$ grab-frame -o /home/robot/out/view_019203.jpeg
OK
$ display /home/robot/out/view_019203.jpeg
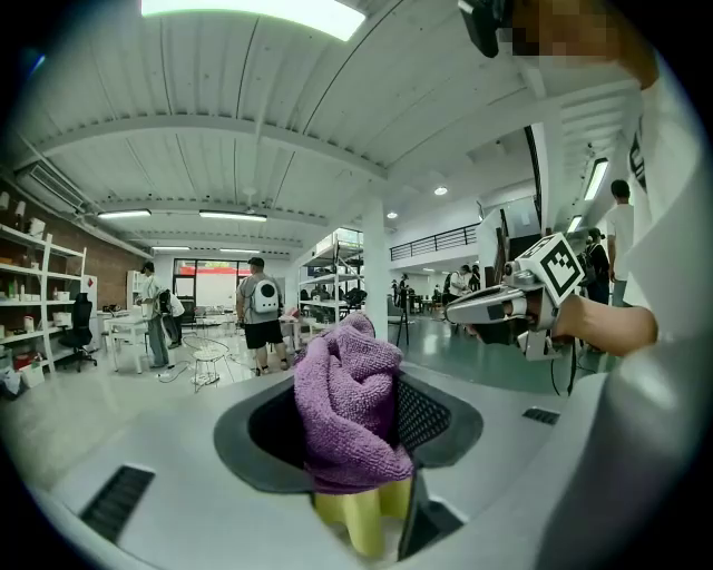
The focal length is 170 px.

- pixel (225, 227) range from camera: 338 cm
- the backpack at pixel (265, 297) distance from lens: 188 cm
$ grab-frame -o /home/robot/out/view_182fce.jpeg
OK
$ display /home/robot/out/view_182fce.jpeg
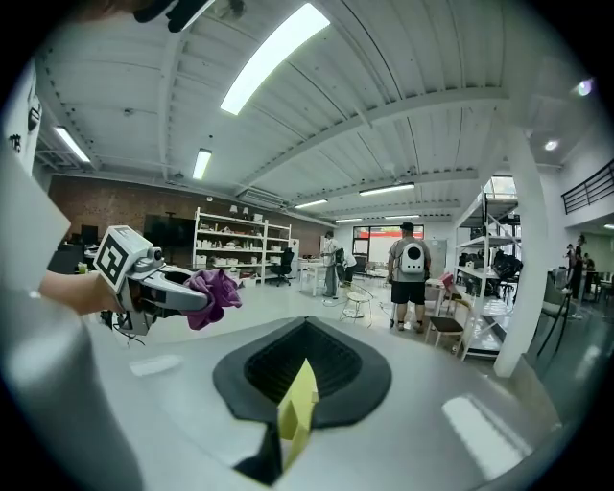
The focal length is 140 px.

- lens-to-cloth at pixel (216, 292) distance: 18 cm
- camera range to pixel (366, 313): 248 cm
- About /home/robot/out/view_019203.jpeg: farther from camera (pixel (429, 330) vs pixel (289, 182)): pixel (429, 330)
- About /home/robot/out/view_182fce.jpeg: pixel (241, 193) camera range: 379 cm
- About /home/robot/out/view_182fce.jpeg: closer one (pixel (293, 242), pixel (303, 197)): pixel (303, 197)
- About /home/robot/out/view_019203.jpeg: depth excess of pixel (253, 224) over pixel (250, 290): 156 cm
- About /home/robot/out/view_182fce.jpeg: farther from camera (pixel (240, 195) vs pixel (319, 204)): pixel (319, 204)
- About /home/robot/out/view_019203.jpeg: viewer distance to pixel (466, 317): 19 cm
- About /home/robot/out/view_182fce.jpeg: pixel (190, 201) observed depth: 307 cm
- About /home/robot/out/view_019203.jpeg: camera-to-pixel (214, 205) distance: 231 cm
